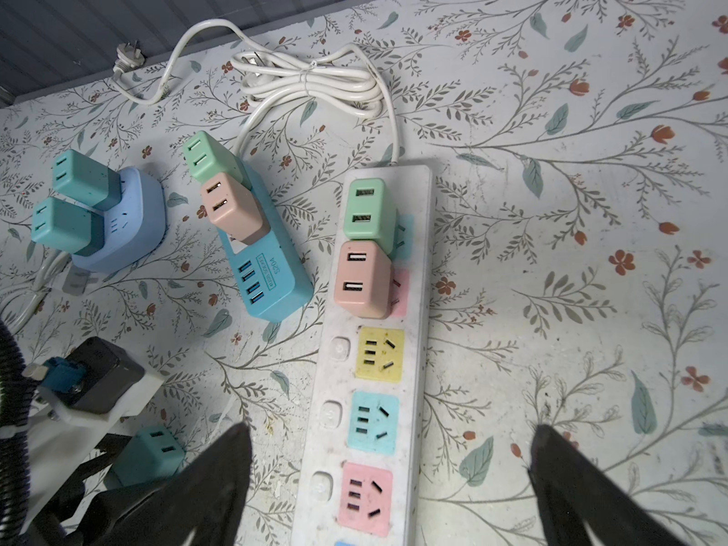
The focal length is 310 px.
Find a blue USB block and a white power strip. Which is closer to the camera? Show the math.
Blue USB block: pixel (269, 279), depth ~ 25.8 cm
White power strip: pixel (372, 331), depth ~ 22.4 cm
Depths: 22.4 < 25.8
Closer to the camera: white power strip
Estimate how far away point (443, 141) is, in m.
0.288
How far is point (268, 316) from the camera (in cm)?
26.1
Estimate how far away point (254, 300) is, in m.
0.258
